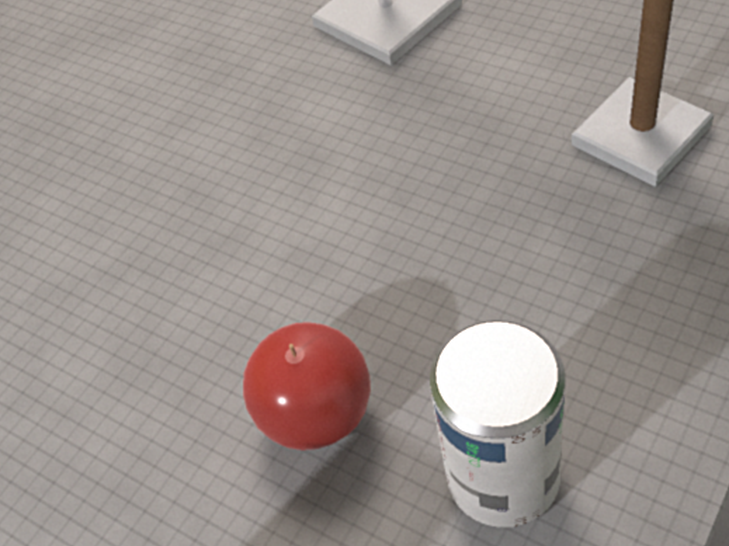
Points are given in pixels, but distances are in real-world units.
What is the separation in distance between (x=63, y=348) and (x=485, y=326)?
330mm

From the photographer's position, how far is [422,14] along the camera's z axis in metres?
0.79

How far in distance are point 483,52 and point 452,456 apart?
1.328 feet

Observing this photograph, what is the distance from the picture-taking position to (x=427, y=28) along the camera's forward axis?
0.79m

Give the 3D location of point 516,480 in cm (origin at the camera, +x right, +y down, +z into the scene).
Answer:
(7.8, 10.7, 48.0)

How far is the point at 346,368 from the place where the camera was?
1.778 ft

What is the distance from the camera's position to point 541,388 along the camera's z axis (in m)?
0.45

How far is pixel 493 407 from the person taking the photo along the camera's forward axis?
445mm

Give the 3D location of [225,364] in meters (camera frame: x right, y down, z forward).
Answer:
(-0.094, 0.062, 0.629)

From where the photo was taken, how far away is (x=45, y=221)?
0.73m

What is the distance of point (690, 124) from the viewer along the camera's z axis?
26.60 inches

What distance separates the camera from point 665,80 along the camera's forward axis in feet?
2.38

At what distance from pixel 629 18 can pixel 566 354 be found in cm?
32.7

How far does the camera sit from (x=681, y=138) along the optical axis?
2.194 ft

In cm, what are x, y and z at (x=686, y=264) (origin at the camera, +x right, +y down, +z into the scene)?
(21.3, -0.5, 62.3)
